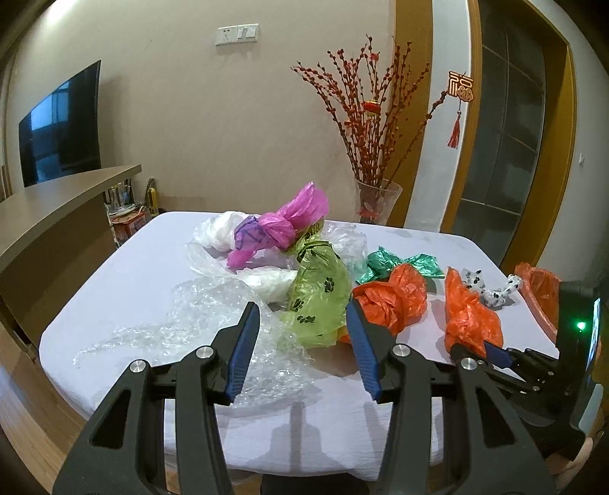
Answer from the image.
Measured from the camera, the farther of the surface at (117, 182) and the surface at (102, 268) is the surface at (117, 182).
In this photo, of the surface at (266, 211) and the surface at (316, 370), the one closer to the camera is the surface at (316, 370).
The distance between the camera and the surface at (267, 83) comes out to 709 mm.
The distance between the camera and the surface at (471, 299) comes out to 208 mm.
The z-distance from the camera to the surface at (445, 175) is 840 mm.
